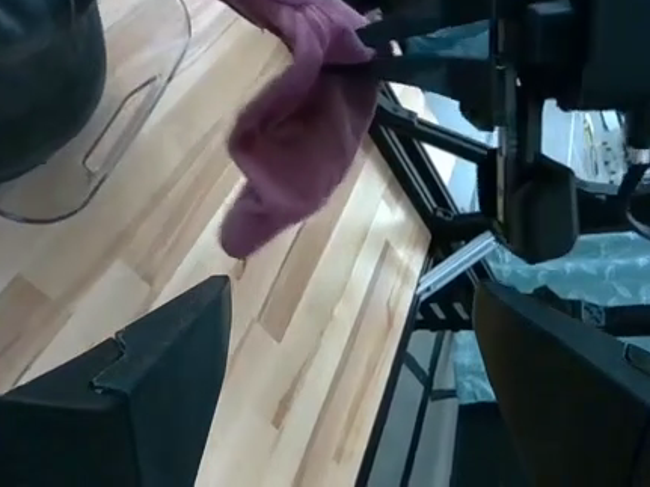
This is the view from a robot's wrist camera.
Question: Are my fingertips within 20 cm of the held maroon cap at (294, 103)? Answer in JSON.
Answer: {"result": true}

